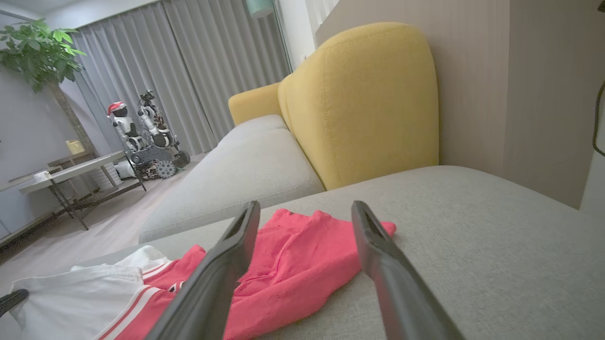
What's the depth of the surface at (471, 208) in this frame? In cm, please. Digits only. 32.7
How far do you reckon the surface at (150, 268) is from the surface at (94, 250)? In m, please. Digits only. 1.581
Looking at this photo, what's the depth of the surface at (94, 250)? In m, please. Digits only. 1.429
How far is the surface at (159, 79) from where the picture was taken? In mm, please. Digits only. 3293
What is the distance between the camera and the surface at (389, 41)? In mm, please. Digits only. 513
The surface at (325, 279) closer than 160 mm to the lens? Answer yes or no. no
